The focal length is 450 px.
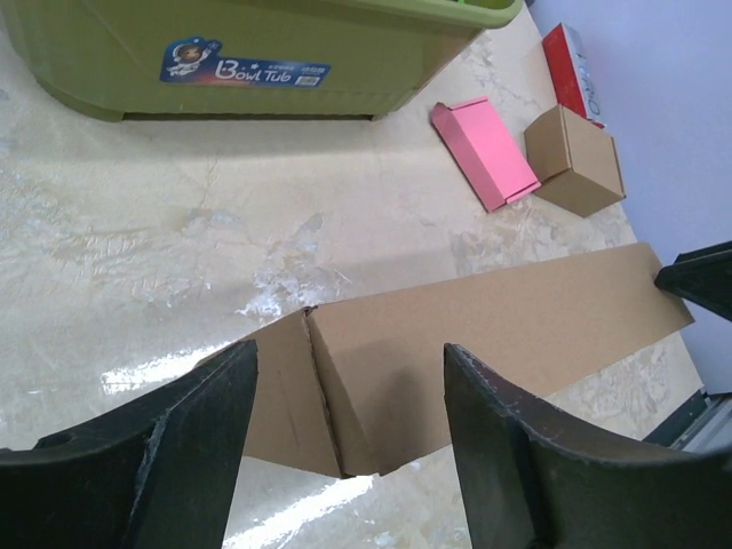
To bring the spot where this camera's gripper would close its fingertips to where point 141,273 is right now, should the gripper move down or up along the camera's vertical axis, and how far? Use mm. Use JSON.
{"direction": "up", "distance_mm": 27}

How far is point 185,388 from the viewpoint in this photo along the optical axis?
0.100 m

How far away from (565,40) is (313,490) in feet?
2.388

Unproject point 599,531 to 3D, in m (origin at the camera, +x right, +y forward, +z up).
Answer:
(0.028, 0.055, -0.031)

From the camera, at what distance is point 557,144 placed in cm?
55.0

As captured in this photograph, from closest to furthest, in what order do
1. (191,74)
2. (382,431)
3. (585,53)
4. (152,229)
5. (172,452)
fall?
(172,452) < (382,431) < (191,74) < (152,229) < (585,53)

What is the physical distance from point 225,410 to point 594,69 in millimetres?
841

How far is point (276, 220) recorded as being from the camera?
37.3 cm

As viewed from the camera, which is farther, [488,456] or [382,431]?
[382,431]

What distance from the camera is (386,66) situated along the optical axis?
1.181 feet

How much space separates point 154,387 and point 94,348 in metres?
0.044

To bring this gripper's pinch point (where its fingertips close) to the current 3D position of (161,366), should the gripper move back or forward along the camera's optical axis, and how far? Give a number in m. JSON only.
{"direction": "forward", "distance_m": 0.146}

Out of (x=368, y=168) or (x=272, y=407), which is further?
(x=368, y=168)

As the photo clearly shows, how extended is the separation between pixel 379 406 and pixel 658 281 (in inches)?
8.90

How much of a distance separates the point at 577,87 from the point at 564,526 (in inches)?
29.09

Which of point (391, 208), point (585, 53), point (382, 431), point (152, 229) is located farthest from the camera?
point (585, 53)

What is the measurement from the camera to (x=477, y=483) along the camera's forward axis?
0.103 m

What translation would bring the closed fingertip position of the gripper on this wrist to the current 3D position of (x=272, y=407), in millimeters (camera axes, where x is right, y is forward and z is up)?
(-36, 45, -32)

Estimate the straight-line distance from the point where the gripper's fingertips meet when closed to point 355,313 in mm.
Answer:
17

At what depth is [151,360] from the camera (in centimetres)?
29.2

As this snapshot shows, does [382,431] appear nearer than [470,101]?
Yes

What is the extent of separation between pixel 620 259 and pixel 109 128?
0.365m

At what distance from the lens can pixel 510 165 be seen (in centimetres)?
52.7

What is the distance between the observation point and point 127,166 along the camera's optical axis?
1.063 feet

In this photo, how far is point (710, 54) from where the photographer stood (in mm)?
615

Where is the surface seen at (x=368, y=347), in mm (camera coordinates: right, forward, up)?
(-2, 156, -24)

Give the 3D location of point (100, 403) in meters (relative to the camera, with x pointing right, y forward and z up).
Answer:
(-0.167, 0.270, -0.076)
